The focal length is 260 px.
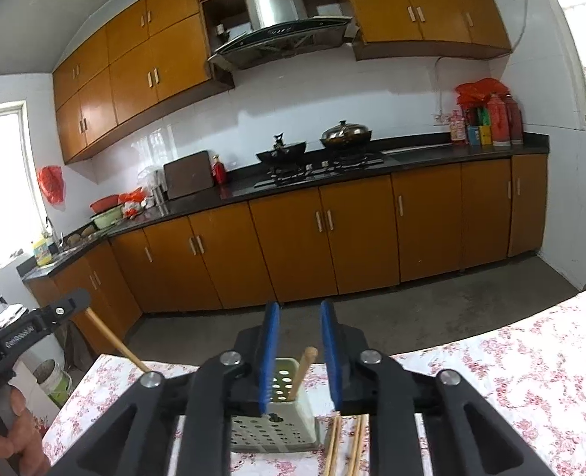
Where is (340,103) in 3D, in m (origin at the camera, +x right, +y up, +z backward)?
(0.319, 0.925, -1.628)

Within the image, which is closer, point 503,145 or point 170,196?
point 503,145

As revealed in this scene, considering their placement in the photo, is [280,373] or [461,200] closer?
[280,373]

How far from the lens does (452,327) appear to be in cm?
109.1

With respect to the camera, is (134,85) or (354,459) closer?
(354,459)

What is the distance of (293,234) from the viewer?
1.417m

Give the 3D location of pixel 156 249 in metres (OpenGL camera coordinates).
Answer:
(-0.889, -0.071, -1.551)

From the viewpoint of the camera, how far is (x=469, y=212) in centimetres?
124.8

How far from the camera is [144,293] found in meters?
1.719

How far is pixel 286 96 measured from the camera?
1.648 metres

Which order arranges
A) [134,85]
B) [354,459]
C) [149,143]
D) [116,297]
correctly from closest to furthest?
[354,459]
[134,85]
[116,297]
[149,143]

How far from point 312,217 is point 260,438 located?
1.181m

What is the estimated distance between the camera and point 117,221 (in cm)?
183.2

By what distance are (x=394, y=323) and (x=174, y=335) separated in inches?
54.85

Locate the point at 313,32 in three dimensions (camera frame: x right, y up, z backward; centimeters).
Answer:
(10.7, 116.6, -115.3)

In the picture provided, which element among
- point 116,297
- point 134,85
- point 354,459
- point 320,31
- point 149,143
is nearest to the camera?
point 354,459

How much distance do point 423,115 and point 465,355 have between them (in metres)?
1.762

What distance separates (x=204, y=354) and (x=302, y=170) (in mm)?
1213

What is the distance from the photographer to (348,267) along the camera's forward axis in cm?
146.5

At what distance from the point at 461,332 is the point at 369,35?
1670mm

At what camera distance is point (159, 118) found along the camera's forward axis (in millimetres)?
1747

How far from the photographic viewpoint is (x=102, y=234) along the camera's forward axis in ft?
5.170

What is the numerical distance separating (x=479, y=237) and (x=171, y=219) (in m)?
1.848
